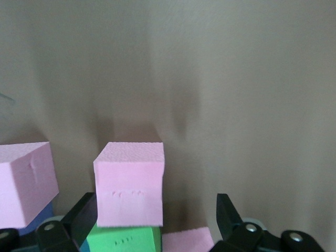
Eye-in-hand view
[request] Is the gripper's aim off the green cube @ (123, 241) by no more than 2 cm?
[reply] No.
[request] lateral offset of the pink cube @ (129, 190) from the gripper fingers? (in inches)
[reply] 0.9 in to the left.
